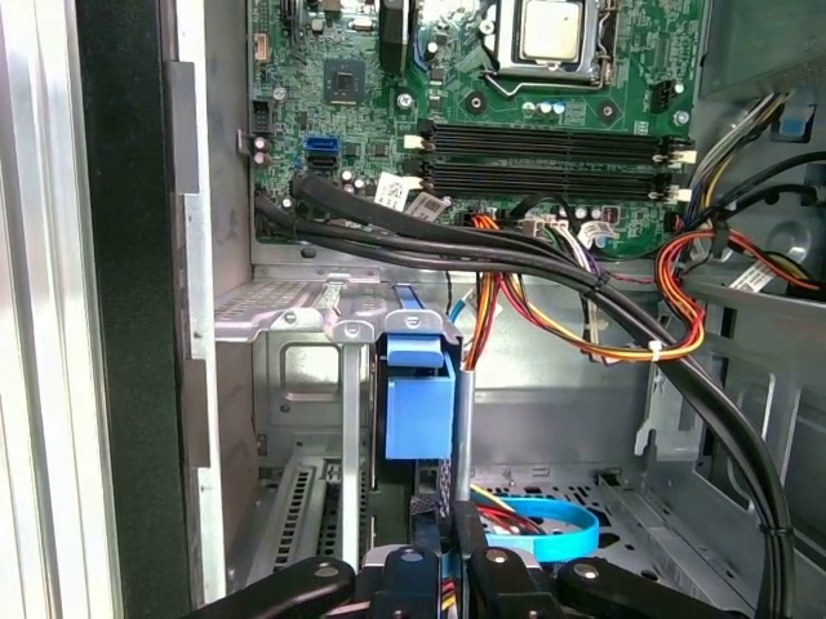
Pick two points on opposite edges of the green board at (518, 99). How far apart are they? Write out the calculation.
True span ~ 24.1 cm
Edge pixels: (258, 99), (691, 99)
Span in the image = 691 - 258 = 433 px
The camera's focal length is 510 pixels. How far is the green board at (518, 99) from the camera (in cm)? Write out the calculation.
Distance = focal length * true span / span in the image = 510 * 24.1 / 433 = 28.4 cm
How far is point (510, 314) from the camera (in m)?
0.321
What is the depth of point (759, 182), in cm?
28.2
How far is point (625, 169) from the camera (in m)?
0.289
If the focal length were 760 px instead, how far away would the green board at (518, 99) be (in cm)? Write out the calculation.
Distance = focal length * true span / span in the image = 760 * 24.1 / 433 = 42.3 cm
